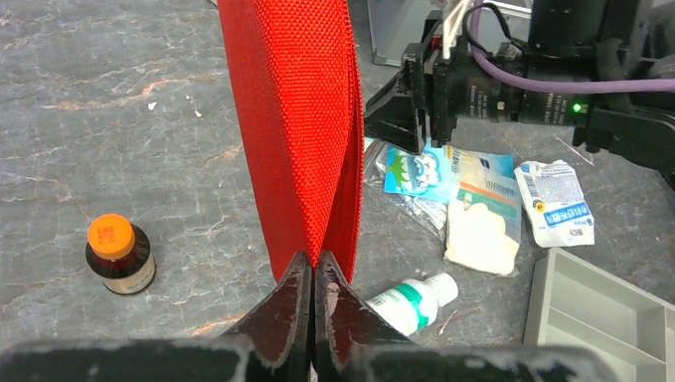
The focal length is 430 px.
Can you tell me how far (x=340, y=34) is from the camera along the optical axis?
0.133 meters

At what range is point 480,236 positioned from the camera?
47.4 cm

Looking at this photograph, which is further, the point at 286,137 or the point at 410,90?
the point at 410,90

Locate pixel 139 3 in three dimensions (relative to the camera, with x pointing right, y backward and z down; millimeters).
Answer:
(-232, -497, -219)

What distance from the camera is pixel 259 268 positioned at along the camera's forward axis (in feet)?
1.321

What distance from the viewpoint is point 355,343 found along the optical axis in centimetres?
7.3

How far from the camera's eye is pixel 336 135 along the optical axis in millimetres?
136

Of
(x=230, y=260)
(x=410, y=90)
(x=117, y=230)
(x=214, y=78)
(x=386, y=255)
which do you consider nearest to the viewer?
(x=117, y=230)

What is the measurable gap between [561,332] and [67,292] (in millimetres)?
488

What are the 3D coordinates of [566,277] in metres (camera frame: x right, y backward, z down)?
(0.262, -0.498, 0.099)

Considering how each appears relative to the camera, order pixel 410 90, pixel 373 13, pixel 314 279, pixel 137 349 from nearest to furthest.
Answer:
pixel 137 349
pixel 314 279
pixel 410 90
pixel 373 13

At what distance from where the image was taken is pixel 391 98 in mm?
384

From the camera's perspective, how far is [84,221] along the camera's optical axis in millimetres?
374

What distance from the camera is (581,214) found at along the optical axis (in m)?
0.526

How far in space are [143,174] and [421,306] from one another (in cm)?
29.0

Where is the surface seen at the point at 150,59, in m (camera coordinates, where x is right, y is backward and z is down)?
(-0.207, -0.469, -0.145)

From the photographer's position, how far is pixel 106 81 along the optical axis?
44.2 cm

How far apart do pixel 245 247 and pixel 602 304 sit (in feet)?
1.351

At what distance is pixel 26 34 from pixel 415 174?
0.438 m

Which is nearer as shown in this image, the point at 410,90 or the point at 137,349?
the point at 137,349

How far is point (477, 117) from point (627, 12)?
0.395 feet

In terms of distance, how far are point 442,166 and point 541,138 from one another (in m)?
0.191

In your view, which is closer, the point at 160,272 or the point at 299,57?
the point at 299,57
